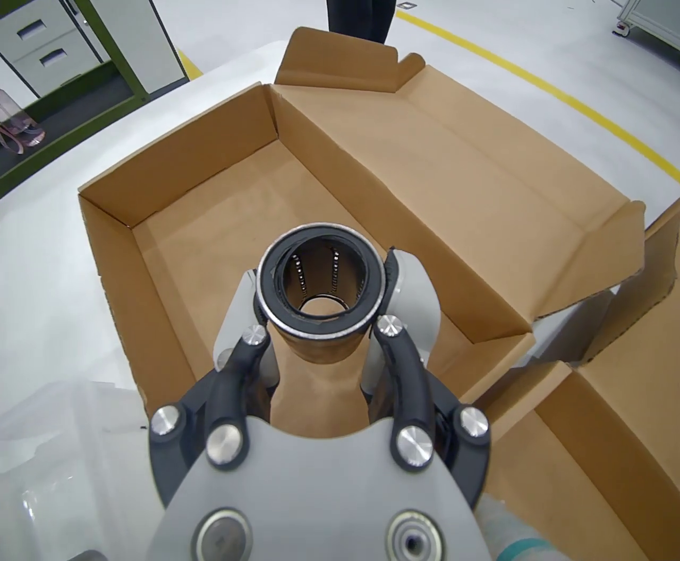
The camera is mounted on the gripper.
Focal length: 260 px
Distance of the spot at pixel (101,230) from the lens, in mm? about 224 millimetres
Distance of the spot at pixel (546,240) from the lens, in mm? about 194 millimetres
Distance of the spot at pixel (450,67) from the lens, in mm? about 1320 millimetres
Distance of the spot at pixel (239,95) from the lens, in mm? about 245 millimetres
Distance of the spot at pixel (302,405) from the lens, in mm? about 196 millimetres
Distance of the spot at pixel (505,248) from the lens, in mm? about 168 millimetres
